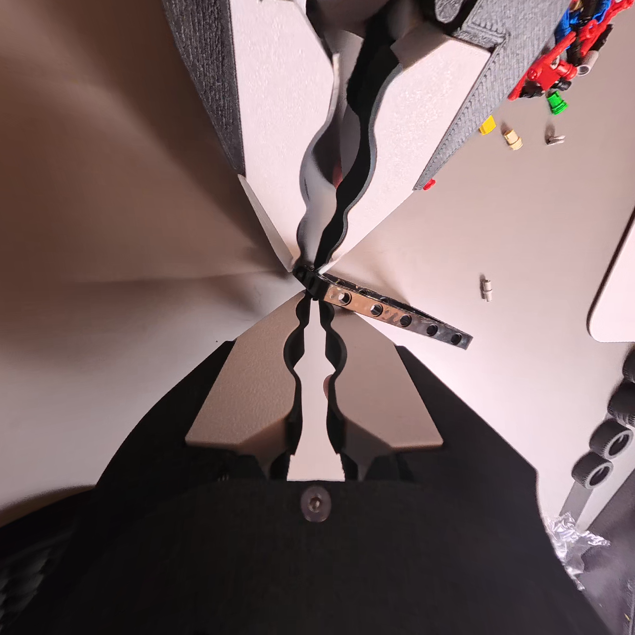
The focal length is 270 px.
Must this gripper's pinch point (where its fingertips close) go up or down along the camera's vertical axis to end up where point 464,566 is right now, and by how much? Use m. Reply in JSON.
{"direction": "down", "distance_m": 0.054}

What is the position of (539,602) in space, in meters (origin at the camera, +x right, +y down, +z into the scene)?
(0.033, 0.042, 0.039)

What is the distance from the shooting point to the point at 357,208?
0.104 m

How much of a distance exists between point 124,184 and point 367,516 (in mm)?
157

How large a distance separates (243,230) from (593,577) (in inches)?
24.22

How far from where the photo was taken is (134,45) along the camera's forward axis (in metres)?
0.109

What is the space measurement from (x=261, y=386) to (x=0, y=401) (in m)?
0.164

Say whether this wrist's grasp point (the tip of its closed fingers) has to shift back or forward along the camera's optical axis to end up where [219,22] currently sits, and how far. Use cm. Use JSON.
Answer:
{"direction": "back", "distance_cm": 9.5}

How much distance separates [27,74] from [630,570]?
69.6 cm

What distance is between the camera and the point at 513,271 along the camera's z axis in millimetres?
197

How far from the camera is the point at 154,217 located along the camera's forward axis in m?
0.130

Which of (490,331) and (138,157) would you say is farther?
(490,331)

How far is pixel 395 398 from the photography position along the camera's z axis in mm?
75

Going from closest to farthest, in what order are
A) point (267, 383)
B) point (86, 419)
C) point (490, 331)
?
point (267, 383) < point (86, 419) < point (490, 331)

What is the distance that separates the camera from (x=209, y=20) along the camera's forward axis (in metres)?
0.057

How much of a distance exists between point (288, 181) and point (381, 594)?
10.3cm

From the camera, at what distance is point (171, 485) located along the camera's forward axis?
2.19 inches

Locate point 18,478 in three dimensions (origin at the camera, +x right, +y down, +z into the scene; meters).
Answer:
(-0.174, 0.094, 0.155)

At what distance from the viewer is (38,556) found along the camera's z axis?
0.155 meters

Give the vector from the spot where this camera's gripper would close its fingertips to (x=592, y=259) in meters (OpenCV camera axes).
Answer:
(0.220, -0.032, 0.060)

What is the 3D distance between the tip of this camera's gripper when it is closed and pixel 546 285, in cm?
19.0

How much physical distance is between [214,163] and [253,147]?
0.205ft

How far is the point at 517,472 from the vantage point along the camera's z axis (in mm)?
58

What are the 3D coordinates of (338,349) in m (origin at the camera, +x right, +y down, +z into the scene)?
(0.008, 0.012, 0.099)

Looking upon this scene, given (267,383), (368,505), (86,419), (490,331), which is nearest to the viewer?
(368,505)

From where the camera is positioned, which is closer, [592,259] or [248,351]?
[248,351]

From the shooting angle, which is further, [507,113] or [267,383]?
[507,113]
